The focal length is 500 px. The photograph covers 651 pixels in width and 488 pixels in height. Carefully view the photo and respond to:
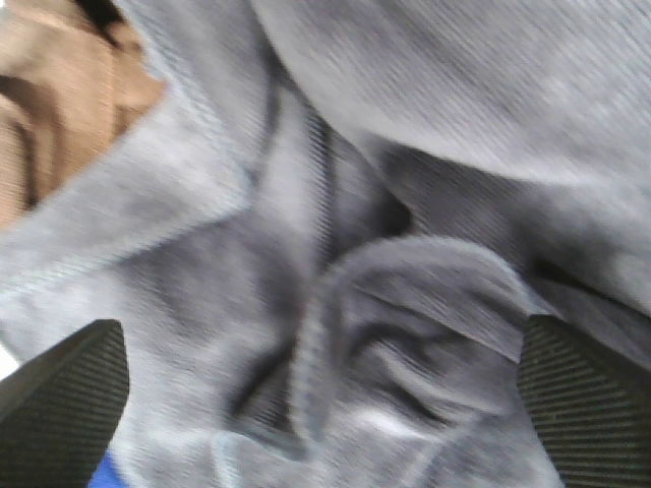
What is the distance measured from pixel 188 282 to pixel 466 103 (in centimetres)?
11.2

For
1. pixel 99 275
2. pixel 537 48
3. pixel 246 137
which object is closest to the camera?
pixel 537 48

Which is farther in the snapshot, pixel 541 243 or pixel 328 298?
pixel 541 243

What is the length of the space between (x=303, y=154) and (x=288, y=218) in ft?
0.077

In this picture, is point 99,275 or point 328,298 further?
point 99,275

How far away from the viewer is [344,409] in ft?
0.544

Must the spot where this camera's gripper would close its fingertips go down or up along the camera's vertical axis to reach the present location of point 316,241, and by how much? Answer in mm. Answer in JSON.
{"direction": "up", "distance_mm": 25}

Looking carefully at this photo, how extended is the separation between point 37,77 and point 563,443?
190mm

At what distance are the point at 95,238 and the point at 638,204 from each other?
0.535ft

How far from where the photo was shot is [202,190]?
0.530ft

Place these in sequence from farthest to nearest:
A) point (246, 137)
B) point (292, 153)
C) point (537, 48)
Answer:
1. point (292, 153)
2. point (246, 137)
3. point (537, 48)

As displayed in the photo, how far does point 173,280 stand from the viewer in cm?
17.5

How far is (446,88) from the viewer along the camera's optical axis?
111 millimetres

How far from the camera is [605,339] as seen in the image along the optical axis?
0.140 meters

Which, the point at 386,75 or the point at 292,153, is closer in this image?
the point at 386,75

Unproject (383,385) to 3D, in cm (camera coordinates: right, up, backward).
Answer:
(2.0, -5.5, -16.8)

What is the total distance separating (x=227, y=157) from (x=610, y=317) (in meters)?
0.116

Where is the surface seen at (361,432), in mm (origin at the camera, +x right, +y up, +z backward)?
(13, -70, -167)

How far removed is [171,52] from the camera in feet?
0.394

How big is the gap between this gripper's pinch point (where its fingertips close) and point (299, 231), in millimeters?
54

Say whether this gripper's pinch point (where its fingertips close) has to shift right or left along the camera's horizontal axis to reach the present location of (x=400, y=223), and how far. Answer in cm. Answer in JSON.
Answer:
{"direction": "right", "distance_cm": 2.5}

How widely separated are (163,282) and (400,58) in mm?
112

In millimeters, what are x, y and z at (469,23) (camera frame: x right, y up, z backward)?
(31, 42, -108)

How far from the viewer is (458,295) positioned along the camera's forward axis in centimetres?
15.3

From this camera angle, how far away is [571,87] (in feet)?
0.348

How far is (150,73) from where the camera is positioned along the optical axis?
0.563ft

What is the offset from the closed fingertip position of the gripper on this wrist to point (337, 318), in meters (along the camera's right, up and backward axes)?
(0.004, 0.005, -0.020)
